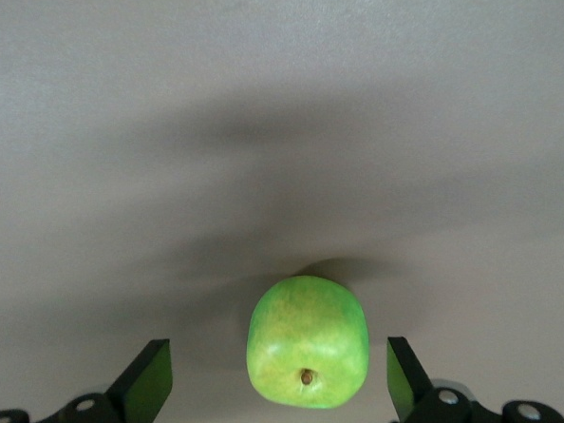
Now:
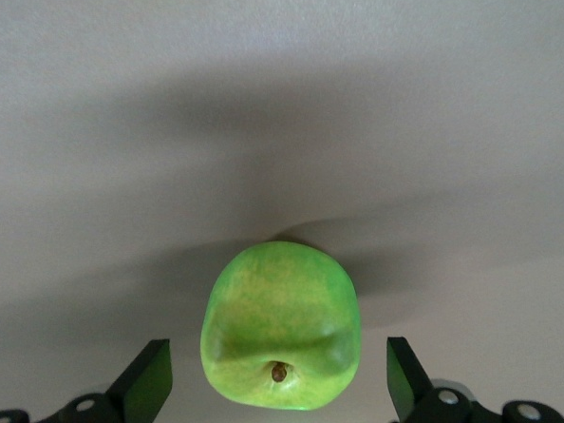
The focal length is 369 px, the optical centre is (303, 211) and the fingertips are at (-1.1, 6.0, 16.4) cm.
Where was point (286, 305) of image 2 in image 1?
[312, 326]
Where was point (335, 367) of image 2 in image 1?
[349, 372]
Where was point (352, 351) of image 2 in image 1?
[362, 360]
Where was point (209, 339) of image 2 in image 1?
[254, 352]
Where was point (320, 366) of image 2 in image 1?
[338, 372]
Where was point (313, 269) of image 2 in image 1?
[331, 298]
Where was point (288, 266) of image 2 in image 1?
[312, 296]
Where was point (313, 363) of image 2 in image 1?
[333, 370]
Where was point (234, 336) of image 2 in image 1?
[274, 349]
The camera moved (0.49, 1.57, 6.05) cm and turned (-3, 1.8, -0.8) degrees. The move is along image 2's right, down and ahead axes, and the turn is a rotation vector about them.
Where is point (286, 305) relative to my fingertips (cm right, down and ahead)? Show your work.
In image 1: (312, 326)
Lens distortion: small
With the camera's turn undone = (312, 326) rotated by (3, -1.8, 0.8) degrees = (299, 305)
Parallax in x = 299 - 286 = 13 px
Pixels from centre = 299 - 303 = -4 px
Depth = (focal length * move right - pixels from centre * move ahead) / parallax = (369 * 0.49 - (-4) * 6.05) / 13 = (180.81 - (-24.2)) / 13 = 205.01 / 13 = 15.8 cm
Right of the camera = (x - centre x) * depth / focal length = (286 - 303) * 15.8 / 369 = -0.7 cm
Down from the camera = (y - centre y) * depth / focal length = (305 - 211) * 15.8 / 369 = 4.0 cm
From the fingertips = (right, down, depth) - fingertips = (-0.7, 4.0, 15.8) - (-1.1, 6.0, 16.4) = (0.4, -2.0, -0.6) cm
If I closed now, would that point be between the fingertips? no
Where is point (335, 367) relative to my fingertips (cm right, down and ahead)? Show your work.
In image 1: (349, 372)
Lens distortion: small, but there's too little parallax to triangulate reliably
Depth ~ 16.8 cm
Right of the camera = (x - centre x) * depth / focal length = (335 - 303) * 16.8 / 369 = 1.5 cm
Down from the camera = (y - centre y) * depth / focal length = (367 - 211) * 16.8 / 369 = 7.1 cm
From the fingertips = (right, down, depth) - fingertips = (1.5, 7.1, 16.8) - (-1.1, 6.0, 16.4) = (2.6, 1.1, 0.4) cm
If I closed now, would that point be between the fingertips? maybe
